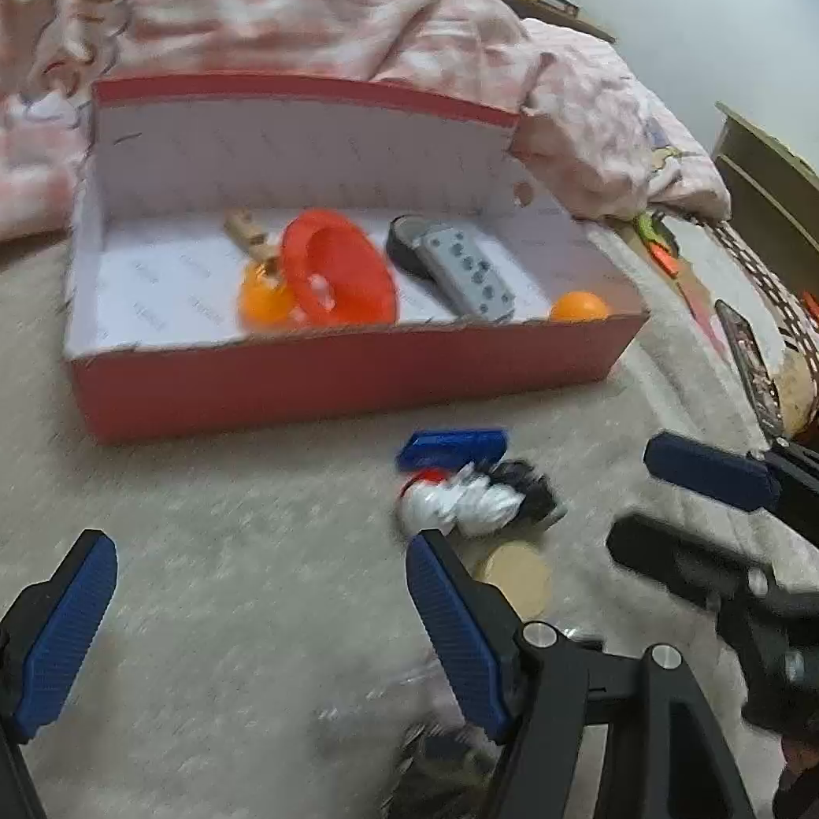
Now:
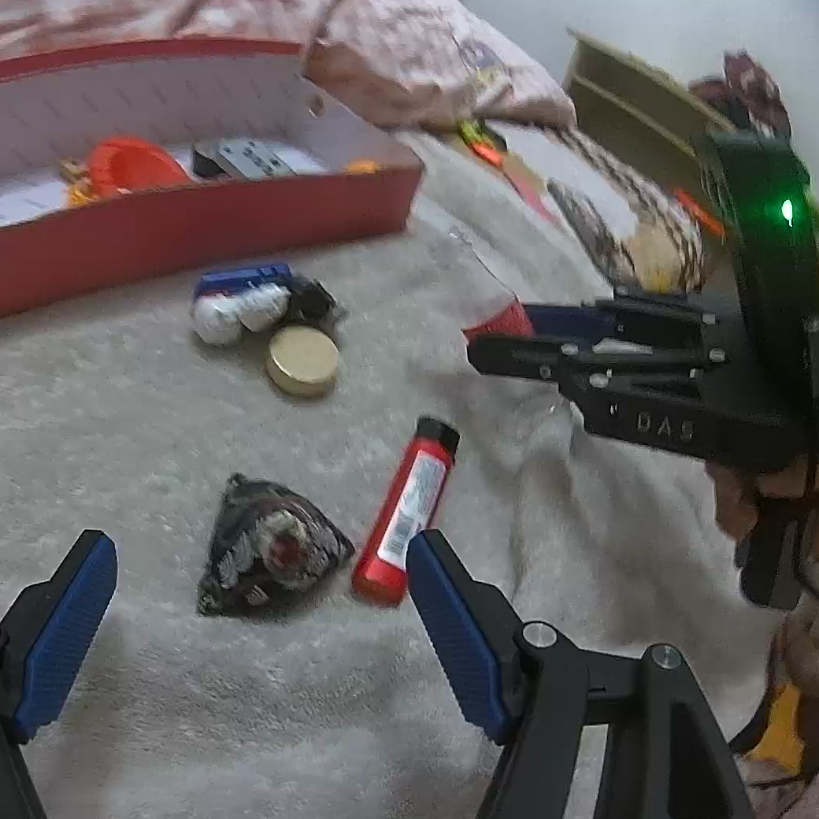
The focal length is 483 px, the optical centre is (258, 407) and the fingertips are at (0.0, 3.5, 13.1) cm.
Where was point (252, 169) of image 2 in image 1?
[462, 276]
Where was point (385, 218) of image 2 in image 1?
[596, 367]
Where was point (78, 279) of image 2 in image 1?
[258, 416]
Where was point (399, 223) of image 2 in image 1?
[605, 371]
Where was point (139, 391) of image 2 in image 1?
[326, 590]
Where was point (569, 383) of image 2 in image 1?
[742, 630]
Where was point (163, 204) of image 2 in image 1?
[373, 345]
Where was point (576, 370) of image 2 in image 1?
[756, 618]
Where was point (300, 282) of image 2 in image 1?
[526, 477]
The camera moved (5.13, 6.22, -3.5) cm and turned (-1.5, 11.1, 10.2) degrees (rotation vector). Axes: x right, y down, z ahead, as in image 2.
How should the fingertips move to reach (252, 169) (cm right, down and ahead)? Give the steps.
Same point in image 1: (462, 276)
Lens distortion: too large to triangulate
Depth ≈ 28.7 cm
Right of the camera ≈ -0.4 cm
Down from the camera ≈ -15.5 cm
Offset = (right, down, depth) - fingertips = (-0.4, -15.5, 28.7) - (0.0, 3.5, 13.1) = (-0.4, -19.0, 15.6) cm
Between the fingers? no
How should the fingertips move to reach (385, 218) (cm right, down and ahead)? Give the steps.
Same point in image 1: (596, 367)
Lens distortion: significant, but it mostly cancels in the depth
Corrected for the turn = (596, 367) rotated by (1.5, -11.1, -10.2) degrees = (461, 313)
Disparity in y = 313 - 218 = 95 px
Pixels from centre = 313 - 407 = -94 px
Depth = (focal length · move down - pixels from centre · move ahead) / disparity = (483 · 6.22 - (-94) · (-3.5)) / 95 = (3004.26 - 329) / 95 = 2675.26 / 95 = 28.2 cm
Right of the camera ≈ 8.0 cm
Down from the camera ≈ -11.9 cm
Offset = (right, down, depth) - fingertips = (8.0, -11.9, 28.2) - (0.0, 3.5, 13.1) = (8.0, -15.4, 15.1) cm
Between the fingers? no
